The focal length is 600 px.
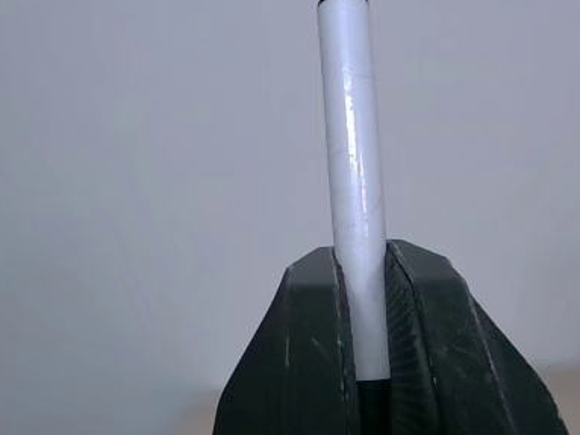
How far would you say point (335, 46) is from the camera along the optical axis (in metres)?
0.101

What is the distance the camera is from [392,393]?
77 mm

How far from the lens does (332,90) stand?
0.329ft

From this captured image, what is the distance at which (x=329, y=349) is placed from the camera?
0.067 metres

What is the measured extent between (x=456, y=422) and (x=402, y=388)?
0.014 m

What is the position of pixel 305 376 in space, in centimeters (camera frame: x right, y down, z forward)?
(0.2, 1.7, 6.5)

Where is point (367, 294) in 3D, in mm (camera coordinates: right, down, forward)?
(12, 12, 89)

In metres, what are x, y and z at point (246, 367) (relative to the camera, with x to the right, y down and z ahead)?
(-0.005, 0.017, 0.070)

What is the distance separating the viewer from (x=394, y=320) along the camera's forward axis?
0.081 meters

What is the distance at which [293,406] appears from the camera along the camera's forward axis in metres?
0.062

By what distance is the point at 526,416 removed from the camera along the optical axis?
2.39 inches

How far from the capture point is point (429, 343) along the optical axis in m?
0.067

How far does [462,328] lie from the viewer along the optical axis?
0.225 ft
